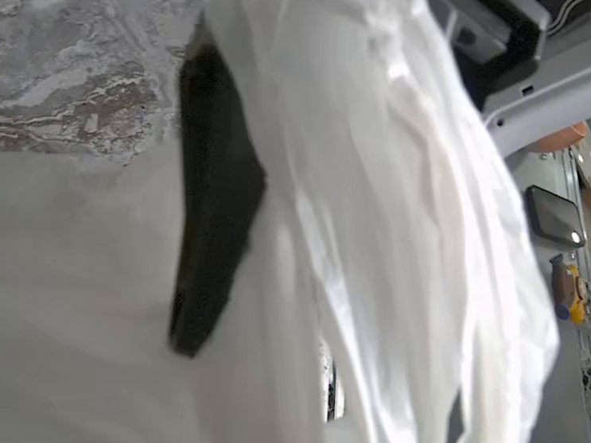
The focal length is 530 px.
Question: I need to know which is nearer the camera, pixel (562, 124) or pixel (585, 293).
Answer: pixel (562, 124)

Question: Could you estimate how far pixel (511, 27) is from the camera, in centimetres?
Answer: about 12.8 cm

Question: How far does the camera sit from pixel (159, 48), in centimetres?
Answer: about 47.9 cm

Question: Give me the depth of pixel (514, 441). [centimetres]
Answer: about 7.9 cm

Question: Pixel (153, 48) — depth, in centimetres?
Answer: about 47.5 cm

